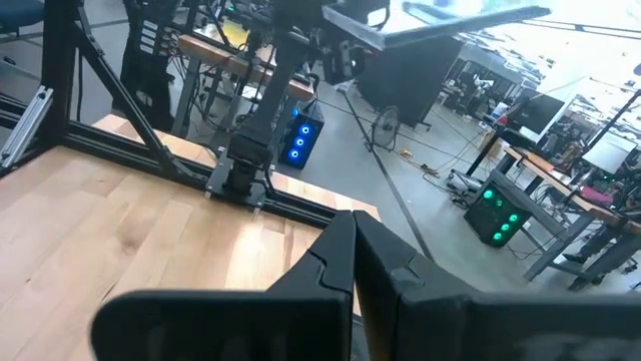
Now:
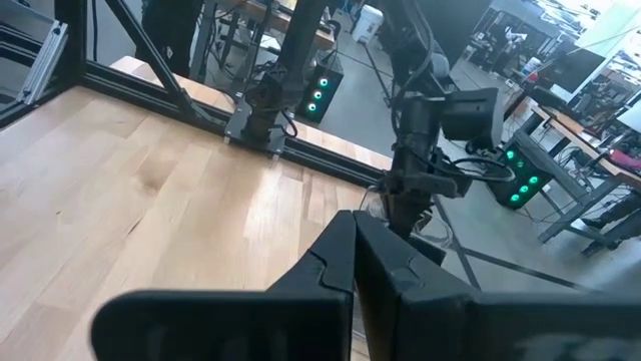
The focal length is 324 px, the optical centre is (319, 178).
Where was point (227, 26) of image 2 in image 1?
[211, 78]
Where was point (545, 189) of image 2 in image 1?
[525, 226]
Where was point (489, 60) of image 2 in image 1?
[461, 104]
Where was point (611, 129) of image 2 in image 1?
[579, 166]
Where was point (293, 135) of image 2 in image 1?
[274, 187]
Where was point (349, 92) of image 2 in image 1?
[330, 139]
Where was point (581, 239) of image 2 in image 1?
[565, 275]
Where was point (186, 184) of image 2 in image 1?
[166, 241]
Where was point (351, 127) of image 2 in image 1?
[333, 172]
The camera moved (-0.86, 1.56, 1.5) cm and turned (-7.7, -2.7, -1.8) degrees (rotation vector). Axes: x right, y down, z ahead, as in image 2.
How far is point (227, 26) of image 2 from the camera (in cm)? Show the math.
Match in image 1: (211, 78)
Lens distortion: small
Corrected for the turn = (211, 78) rotated by (7.7, 2.7, 1.8) degrees = (226, 27)
Disparity in x = 226 - 227 = -1 px, too small to triangulate
Estimated depth: about 267.7 cm
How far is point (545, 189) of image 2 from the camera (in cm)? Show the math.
Match in image 1: (525, 226)
Lens distortion: small
Corrected for the turn = (525, 226) rotated by (7.7, 2.7, 1.8) degrees = (543, 190)
Disparity in x = 543 - 545 = -2 px, too small to triangulate
Estimated depth: about 349.4 cm
